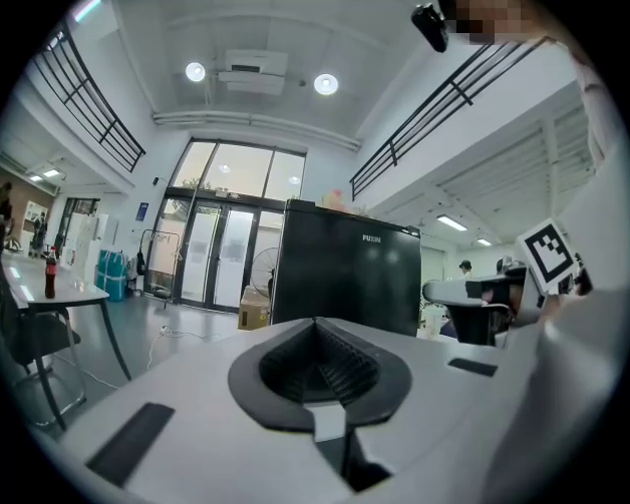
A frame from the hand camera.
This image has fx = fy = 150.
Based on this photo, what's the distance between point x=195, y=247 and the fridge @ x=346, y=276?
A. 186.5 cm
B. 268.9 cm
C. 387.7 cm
C
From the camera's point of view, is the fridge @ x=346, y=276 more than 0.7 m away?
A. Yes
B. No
B
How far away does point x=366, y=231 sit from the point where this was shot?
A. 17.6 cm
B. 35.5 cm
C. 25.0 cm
B
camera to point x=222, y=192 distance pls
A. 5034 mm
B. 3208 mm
B
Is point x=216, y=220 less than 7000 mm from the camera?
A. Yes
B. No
A
